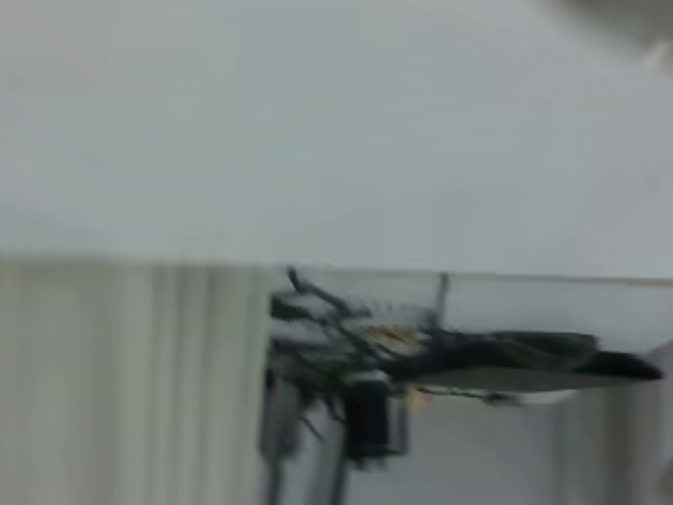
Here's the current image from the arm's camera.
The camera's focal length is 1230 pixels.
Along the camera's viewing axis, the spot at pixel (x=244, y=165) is fifty-three centimetres out.
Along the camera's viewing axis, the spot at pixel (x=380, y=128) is forty-six centimetres out.
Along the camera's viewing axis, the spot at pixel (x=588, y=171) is fifty centimetres out.
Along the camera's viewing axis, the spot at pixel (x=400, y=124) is forty-six centimetres out.
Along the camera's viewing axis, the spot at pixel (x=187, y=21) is thirty-eight centimetres out.
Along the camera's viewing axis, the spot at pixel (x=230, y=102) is forty-five centimetres out.
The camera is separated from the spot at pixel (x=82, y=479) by seventy-eight centimetres.
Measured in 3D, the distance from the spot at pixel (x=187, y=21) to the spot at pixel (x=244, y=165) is fifteen centimetres.
